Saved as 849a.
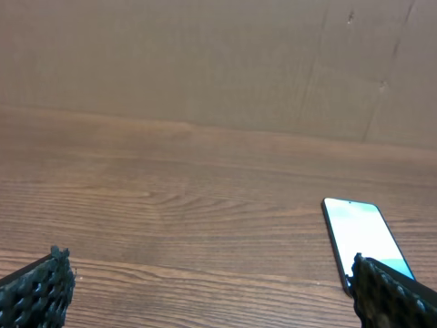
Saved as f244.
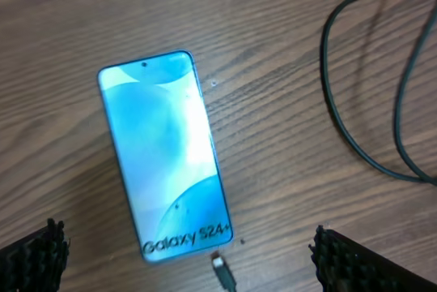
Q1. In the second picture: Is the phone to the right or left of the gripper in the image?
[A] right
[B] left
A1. B

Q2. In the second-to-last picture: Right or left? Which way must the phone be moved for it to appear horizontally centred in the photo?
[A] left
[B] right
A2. A

